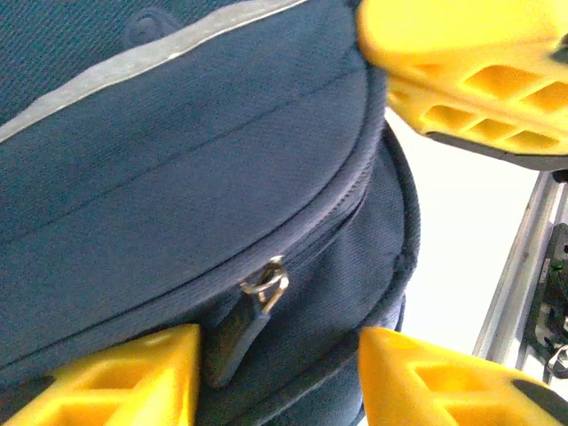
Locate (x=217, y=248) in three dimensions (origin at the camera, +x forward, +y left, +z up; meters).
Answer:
(0.072, 0.012, -0.007)

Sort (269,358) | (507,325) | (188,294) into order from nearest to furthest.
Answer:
1. (188,294)
2. (269,358)
3. (507,325)

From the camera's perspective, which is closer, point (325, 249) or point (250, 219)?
point (250, 219)

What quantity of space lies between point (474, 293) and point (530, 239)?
0.463ft

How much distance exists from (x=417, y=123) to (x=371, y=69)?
2.7cm

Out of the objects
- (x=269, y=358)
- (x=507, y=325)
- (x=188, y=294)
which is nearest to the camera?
(x=188, y=294)

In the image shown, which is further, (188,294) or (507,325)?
(507,325)

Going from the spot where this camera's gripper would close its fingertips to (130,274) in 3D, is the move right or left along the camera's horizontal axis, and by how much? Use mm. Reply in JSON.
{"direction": "left", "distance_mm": 31}

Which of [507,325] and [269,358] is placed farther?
[507,325]

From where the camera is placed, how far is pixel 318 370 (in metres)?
0.091

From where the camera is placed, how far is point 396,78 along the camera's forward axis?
0.259 feet

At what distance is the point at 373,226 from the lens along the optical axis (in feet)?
0.340

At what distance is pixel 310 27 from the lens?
0.078 meters

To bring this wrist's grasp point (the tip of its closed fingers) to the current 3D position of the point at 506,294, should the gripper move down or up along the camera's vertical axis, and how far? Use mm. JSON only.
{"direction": "down", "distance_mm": 43}

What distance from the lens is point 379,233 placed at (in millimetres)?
104

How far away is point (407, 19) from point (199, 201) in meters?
0.057

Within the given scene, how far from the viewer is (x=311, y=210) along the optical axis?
7.3cm

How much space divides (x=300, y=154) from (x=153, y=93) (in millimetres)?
35

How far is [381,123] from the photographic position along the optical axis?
0.079 meters

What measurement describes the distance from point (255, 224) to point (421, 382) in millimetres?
43

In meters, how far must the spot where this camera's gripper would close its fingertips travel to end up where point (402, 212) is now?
0.053

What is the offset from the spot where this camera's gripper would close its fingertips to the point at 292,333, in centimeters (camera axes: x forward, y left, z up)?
(0.1, -0.3, 0.3)

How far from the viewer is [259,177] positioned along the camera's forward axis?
74mm

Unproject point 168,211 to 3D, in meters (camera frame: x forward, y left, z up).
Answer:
(0.074, 0.023, 0.001)

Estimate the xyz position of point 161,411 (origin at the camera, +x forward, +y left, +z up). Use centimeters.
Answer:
(6.4, 2.2, -3.6)

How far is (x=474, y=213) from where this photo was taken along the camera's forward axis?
38.1 cm
